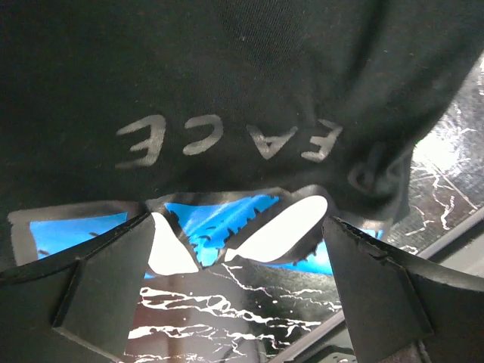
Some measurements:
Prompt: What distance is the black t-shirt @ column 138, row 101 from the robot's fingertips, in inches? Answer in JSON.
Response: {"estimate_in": 2.9}

